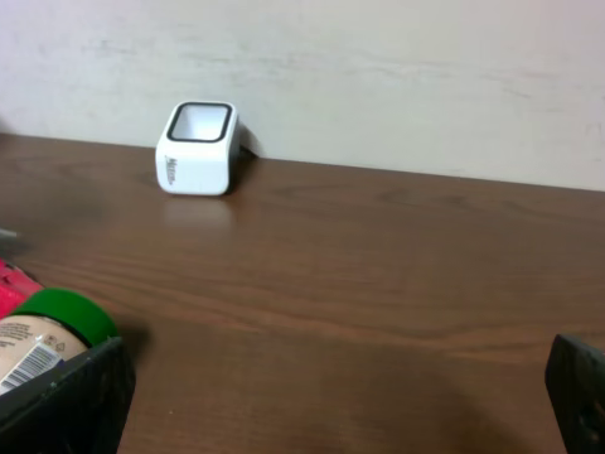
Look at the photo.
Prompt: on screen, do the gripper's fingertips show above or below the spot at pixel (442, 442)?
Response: The gripper's fingertips appear above the spot at pixel (442, 442) in the image.

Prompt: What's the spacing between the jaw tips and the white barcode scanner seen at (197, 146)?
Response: The white barcode scanner seen at (197, 146) is 44.0cm away.

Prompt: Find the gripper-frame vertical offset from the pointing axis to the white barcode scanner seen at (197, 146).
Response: For the arm to point straight at the white barcode scanner seen at (197, 146), its up/down shift in the gripper's frame is 4.5cm down.

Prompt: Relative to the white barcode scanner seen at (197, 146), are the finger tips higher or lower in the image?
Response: In the image, the finger tips appear lower than the white barcode scanner seen at (197, 146).

